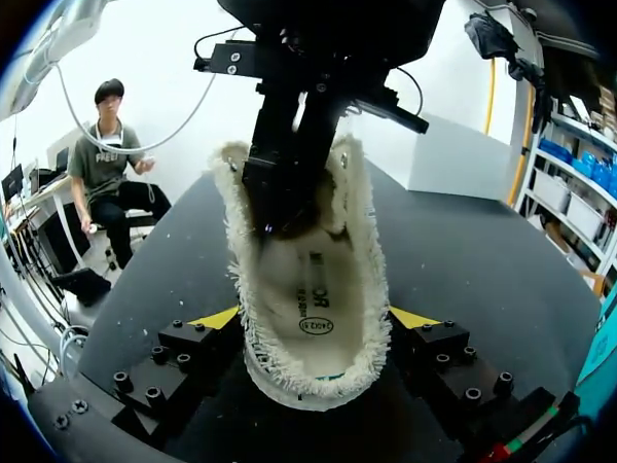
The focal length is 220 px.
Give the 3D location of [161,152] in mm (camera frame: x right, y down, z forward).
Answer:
(-1128, -605, 1315)

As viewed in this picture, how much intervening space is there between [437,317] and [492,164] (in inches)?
16.16

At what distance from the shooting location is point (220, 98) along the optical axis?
118.5 cm

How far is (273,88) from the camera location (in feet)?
0.29

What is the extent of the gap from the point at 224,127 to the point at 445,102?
1.69 metres

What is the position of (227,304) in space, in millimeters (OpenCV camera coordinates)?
(-57, 50, 139)

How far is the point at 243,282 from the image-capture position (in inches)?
3.82

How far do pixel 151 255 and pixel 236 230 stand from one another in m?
0.14

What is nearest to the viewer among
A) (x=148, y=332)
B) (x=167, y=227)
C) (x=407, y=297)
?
(x=148, y=332)

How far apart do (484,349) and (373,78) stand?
7.33 inches

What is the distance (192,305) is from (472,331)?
207mm

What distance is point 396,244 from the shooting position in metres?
0.21

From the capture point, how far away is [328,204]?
0.14 meters

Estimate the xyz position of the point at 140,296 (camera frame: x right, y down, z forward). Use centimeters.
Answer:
(-13.7, 5.2, 13.2)

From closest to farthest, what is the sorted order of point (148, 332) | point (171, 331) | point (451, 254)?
point (171, 331) < point (148, 332) < point (451, 254)

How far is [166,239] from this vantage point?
7.90 inches

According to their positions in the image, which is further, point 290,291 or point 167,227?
point 167,227

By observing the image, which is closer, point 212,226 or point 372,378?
point 372,378

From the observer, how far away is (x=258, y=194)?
0.413 feet

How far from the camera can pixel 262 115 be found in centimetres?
9.9

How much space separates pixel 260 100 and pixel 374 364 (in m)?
1.53

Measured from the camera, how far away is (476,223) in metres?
0.26

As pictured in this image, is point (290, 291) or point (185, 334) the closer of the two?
point (185, 334)
